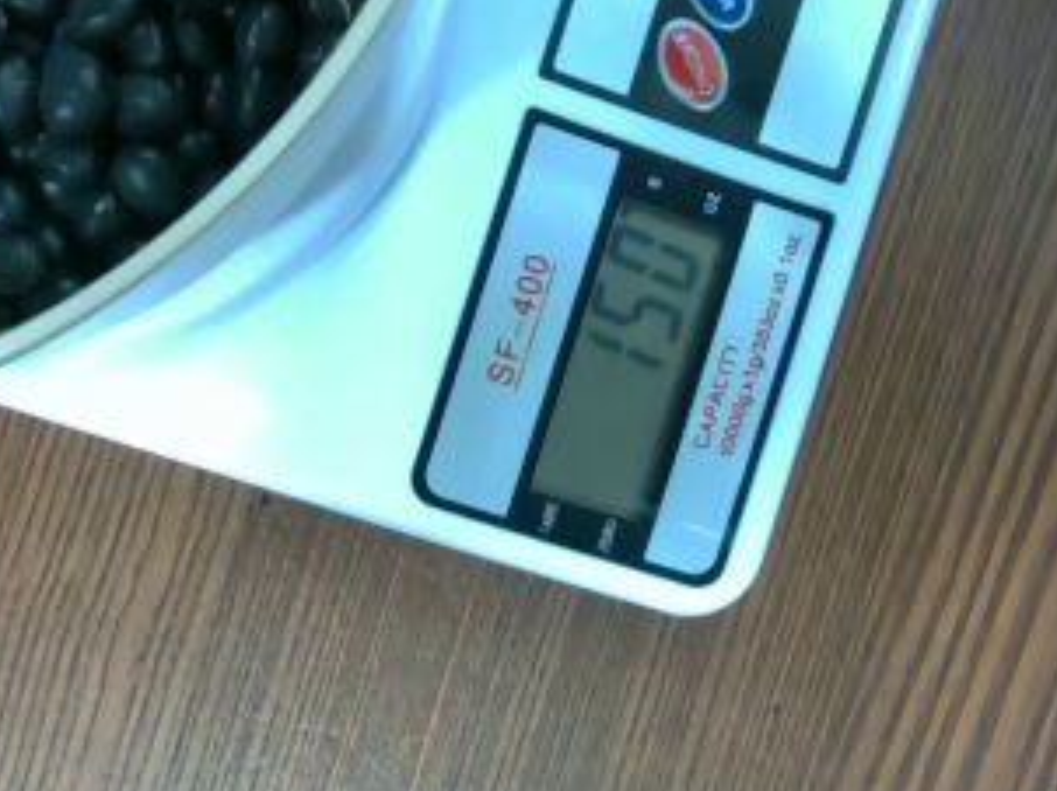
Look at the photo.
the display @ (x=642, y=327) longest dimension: 5.0 centimeters
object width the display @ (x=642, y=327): 2.1 centimeters
